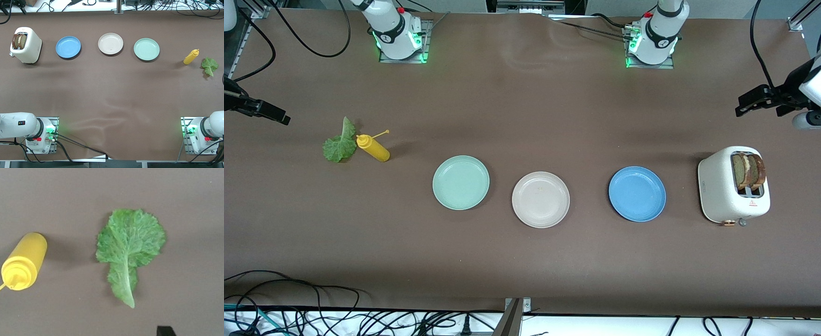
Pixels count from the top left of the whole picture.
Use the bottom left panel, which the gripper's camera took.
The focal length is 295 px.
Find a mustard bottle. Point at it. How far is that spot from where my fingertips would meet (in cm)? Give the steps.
Where the fingertips would meet: pixel (72, 332), depth ≈ 16.4 cm
Mustard bottle: pixel (24, 261), depth ≈ 38.3 cm
Forward = object depth - fingertip depth = 38.3 - 16.4 = 21.9 cm
Right of the fingertips ≈ -7.7 cm
Down from the fingertips ≈ -1.3 cm
Total distance = sqrt(forward^2 + right^2 + down^2) = sqrt(21.9^2 + (-7.7)^2 + (-1.3)^2) = 23.3 cm
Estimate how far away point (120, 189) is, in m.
0.510
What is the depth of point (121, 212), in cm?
51.0
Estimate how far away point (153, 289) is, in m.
0.553
